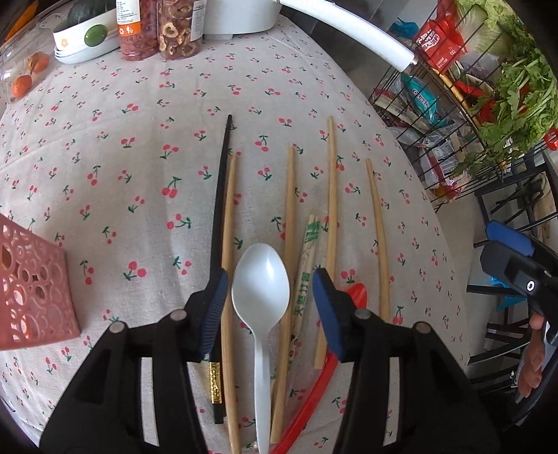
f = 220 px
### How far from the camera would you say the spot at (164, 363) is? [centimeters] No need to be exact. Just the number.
5

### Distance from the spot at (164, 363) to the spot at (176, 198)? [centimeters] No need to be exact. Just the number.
12

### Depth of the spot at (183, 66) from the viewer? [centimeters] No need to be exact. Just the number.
19

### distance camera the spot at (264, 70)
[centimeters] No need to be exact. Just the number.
22

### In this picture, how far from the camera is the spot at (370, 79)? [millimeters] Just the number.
917

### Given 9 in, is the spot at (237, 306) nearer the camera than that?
Yes.

